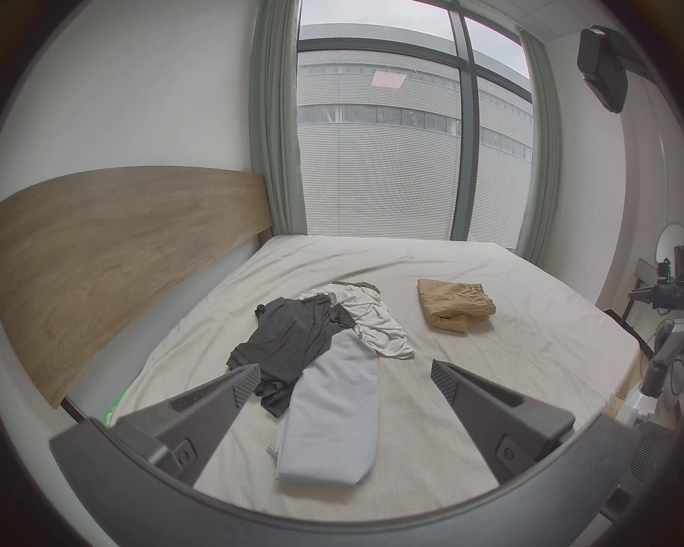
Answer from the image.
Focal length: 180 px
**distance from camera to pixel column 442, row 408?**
approx. 27.8 cm

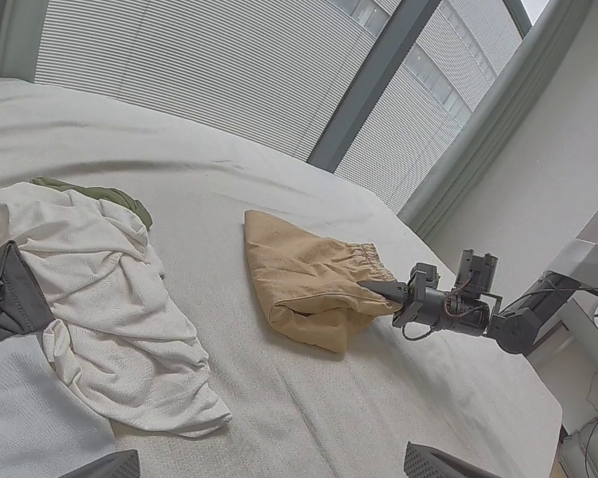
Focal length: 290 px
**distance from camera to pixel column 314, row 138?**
approx. 151.9 cm

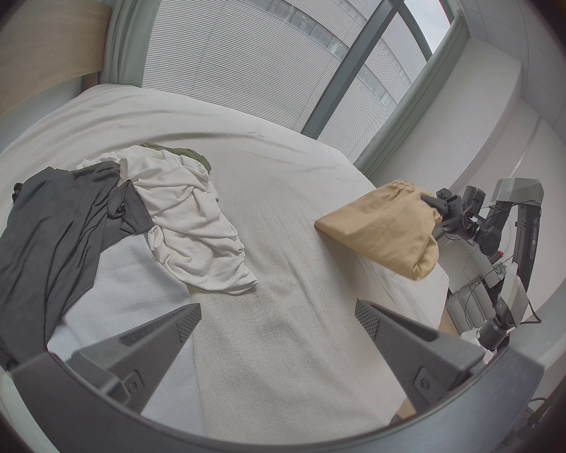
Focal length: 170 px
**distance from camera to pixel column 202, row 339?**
approx. 15.6 cm

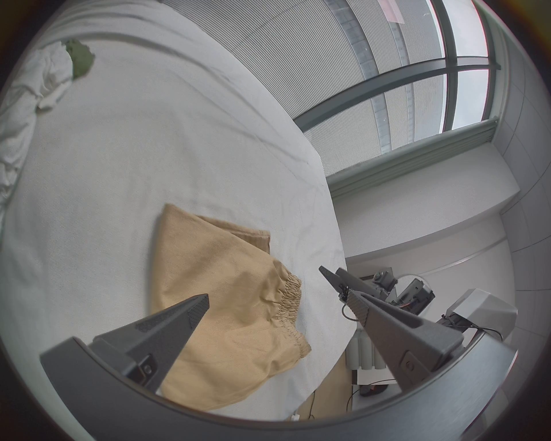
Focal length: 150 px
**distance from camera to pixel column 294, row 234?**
approx. 42.7 cm

